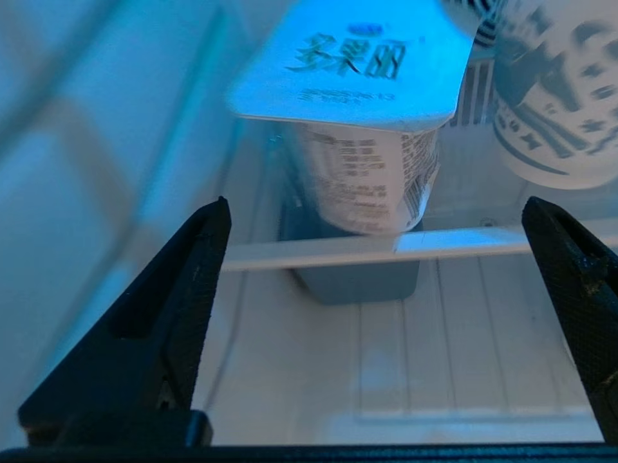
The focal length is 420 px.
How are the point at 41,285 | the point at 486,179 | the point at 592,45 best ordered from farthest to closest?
the point at 486,179 → the point at 41,285 → the point at 592,45

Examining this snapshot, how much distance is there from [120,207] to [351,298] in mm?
174

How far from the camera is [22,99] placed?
5.12 inches

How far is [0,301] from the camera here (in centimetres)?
12.0

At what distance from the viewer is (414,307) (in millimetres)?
289

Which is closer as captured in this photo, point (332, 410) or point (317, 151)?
point (317, 151)

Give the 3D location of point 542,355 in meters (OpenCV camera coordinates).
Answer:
(0.145, 0.078, 0.248)

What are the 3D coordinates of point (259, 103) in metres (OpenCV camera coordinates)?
(-0.015, -0.038, 0.127)

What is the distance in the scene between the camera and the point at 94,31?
153mm

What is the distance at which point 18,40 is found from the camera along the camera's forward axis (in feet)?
0.421

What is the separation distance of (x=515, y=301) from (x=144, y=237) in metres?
0.232

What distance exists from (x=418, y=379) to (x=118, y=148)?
0.213 meters

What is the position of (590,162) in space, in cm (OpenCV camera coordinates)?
(9.5, -2.3, 13.3)

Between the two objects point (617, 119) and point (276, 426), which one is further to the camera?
point (276, 426)

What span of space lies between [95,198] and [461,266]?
9.37 inches

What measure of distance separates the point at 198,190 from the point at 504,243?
0.137 metres

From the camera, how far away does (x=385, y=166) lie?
0.440ft

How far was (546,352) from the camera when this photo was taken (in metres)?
0.249

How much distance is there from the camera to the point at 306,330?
0.983 ft

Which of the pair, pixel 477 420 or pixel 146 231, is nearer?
pixel 146 231

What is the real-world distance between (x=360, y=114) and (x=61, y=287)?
10.7 cm

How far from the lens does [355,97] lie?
0.397 ft

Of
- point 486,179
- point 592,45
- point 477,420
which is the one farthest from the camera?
point 486,179
